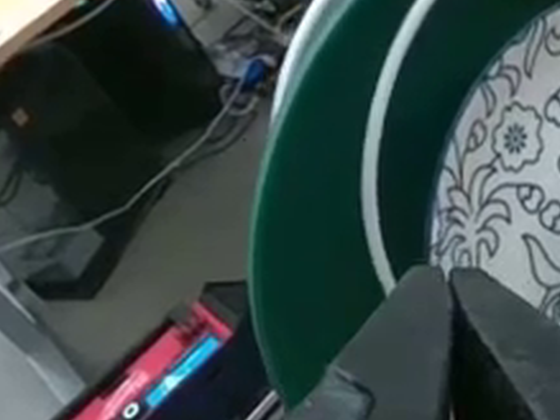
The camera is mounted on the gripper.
The range from the camera to the surface at (198, 47) is 2.76 m.
The Euclidean distance from the surface at (198, 47) to the surface at (57, 42) measures 0.51 m.
From the camera's viewpoint, the closer of the surface at (438, 405) and the surface at (57, 42) is the surface at (438, 405).
The distance between the lens and the surface at (8, 308) is 2.16 m.
Taking depth into account, the surface at (190, 229) and the surface at (134, 96) are 0.52 m apart.
